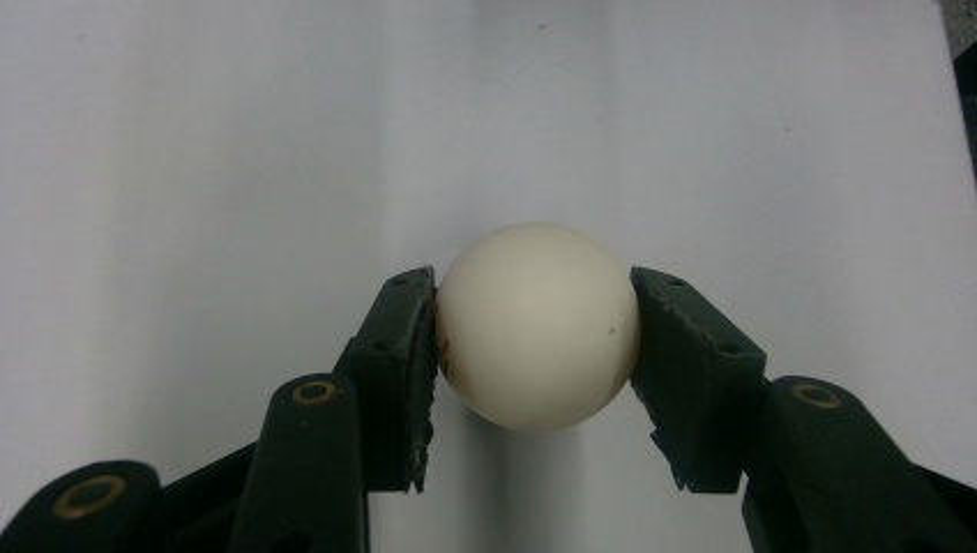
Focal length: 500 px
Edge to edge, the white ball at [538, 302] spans 1.3 inches.
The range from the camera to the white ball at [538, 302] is 3.0 inches.
